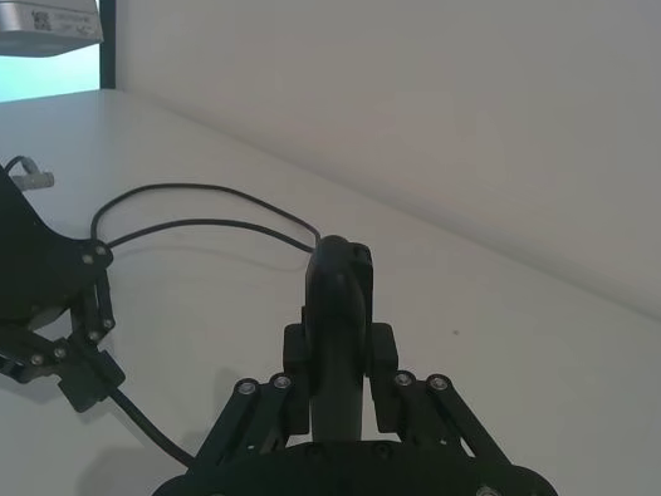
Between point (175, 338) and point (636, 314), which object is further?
point (636, 314)

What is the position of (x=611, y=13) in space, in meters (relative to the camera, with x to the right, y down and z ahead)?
(0.282, -0.236, 0.492)

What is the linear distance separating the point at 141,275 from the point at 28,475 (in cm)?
19.4

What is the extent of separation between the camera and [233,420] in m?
0.13

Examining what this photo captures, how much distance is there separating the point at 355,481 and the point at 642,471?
1.252 ft

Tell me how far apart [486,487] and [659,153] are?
21.62 inches

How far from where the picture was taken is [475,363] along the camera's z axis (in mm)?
434

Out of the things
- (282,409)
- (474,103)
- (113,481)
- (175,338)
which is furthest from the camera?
(474,103)

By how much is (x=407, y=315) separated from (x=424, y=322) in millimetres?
16

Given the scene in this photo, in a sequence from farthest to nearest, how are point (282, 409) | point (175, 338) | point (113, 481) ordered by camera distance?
point (175, 338)
point (113, 481)
point (282, 409)

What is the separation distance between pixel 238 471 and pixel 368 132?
61.0cm

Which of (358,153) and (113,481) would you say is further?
(358,153)

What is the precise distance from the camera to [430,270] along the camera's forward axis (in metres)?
0.54

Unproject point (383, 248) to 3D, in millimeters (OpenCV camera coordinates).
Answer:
(60, 0, 558)

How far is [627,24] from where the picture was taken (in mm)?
490

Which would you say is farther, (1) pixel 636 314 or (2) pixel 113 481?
(1) pixel 636 314

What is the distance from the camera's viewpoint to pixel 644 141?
52.7 cm

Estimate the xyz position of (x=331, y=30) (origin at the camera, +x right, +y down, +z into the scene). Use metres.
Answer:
(0.001, -0.285, 0.637)

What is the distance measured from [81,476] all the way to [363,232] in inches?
14.84

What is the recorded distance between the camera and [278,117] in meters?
0.73

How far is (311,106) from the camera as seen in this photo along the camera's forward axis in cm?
70.0

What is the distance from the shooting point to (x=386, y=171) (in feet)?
2.26

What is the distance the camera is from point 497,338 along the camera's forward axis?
471 millimetres
